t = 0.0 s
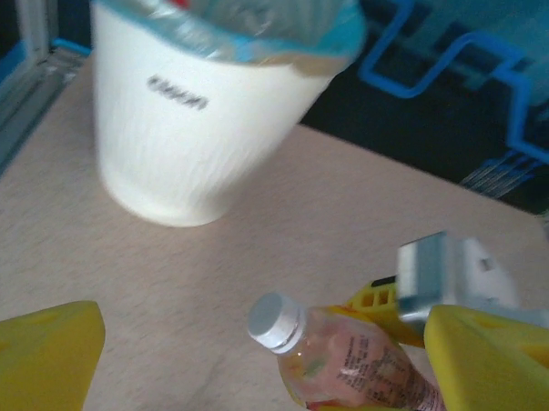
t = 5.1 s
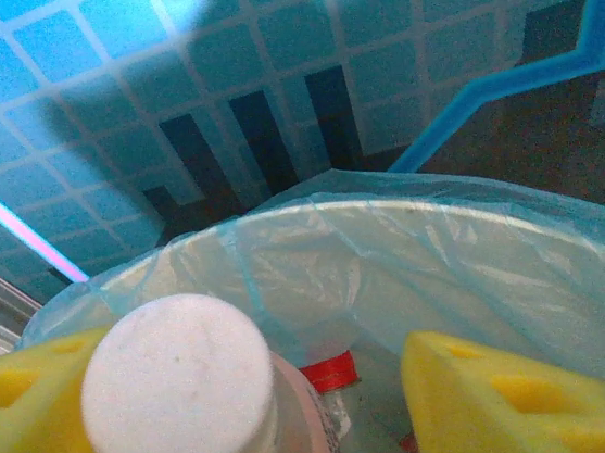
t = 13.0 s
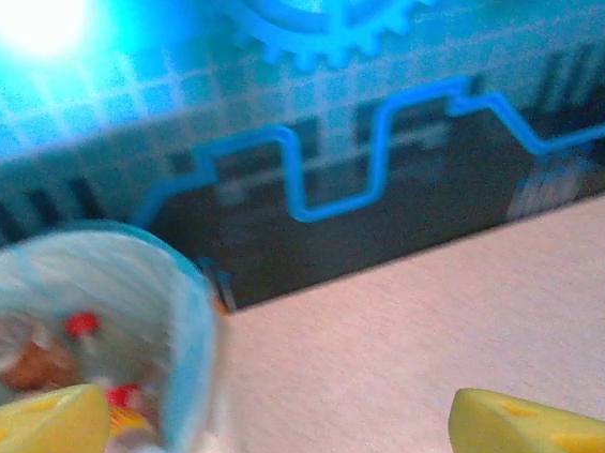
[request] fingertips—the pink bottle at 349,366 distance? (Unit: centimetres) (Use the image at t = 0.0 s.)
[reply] Something like 12.7 cm.
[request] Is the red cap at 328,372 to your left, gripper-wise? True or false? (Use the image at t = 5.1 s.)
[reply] False
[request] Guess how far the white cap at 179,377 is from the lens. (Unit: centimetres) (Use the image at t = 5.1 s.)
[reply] It's 6.5 cm away.
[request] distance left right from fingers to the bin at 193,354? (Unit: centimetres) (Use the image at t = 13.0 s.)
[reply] 5.3 cm to the left, roughly.
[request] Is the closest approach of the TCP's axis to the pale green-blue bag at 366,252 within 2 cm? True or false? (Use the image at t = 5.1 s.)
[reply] False
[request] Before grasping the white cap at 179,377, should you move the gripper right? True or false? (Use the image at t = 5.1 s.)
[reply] False
